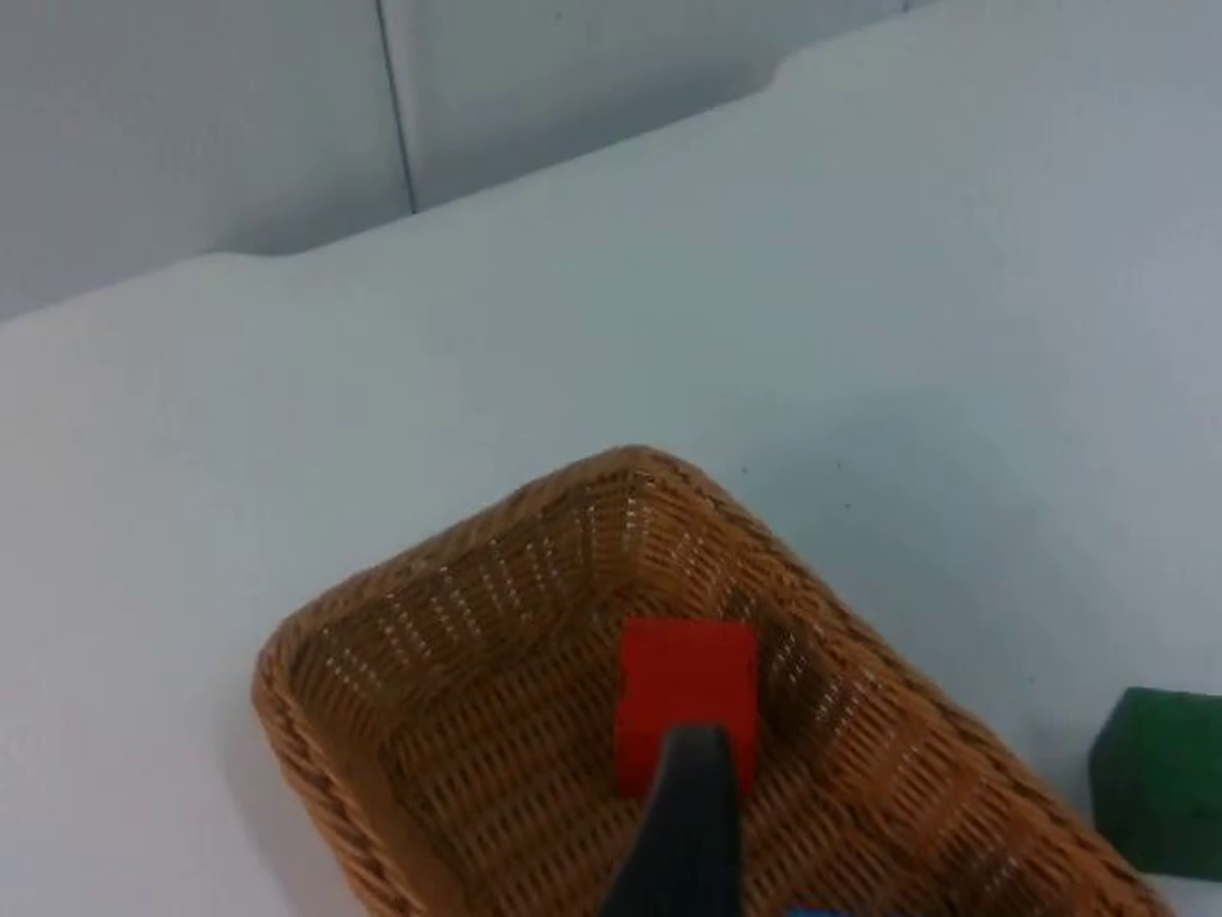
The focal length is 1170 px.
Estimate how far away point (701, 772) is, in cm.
10.4
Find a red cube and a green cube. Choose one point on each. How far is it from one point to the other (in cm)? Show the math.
Red cube: pixel (686, 686), depth ~ 41.9 cm
Green cube: pixel (1163, 776), depth ~ 40.8 cm
Offset in the image plane ~ 16.7 cm
Depth offset = 41.9 - 40.8 = 1.1 cm
Distance = sqrt(offset in the image plane**2 + depth offset**2) = sqrt(16.7**2 + 1.1**2) = 16.7 cm
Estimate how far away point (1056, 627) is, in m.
0.506
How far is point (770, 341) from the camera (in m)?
0.632
